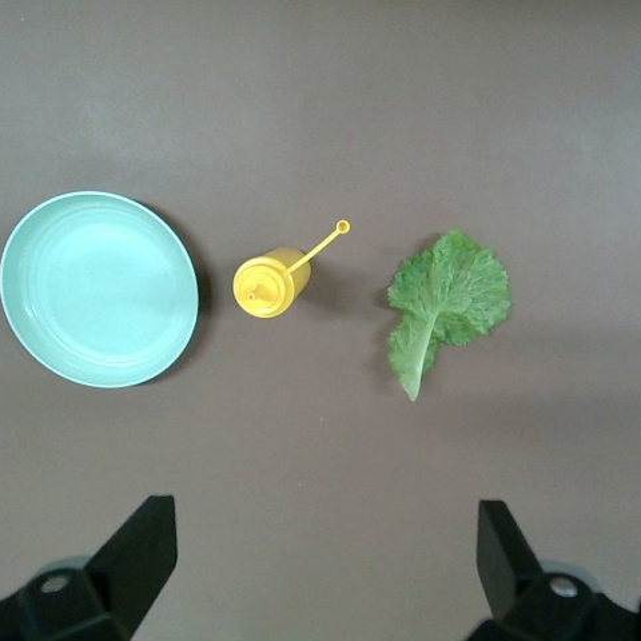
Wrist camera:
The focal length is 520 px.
Which way is the green lettuce leaf at pixel column 449, row 290 from the gripper, left or right?
[A] left
[B] right
B
Robot, how far forward along the tool axis is the green lettuce leaf at pixel column 449, row 290 from your fingertips?
[A] 7.8 cm
[B] 3.6 cm
[C] 36.6 cm
[D] 16.9 cm
C
Relative to the claw's center line in the wrist camera, how far up or down is the green lettuce leaf at pixel column 449, row 290?
[A] down: 5.0 cm
[B] up: 5.0 cm
B
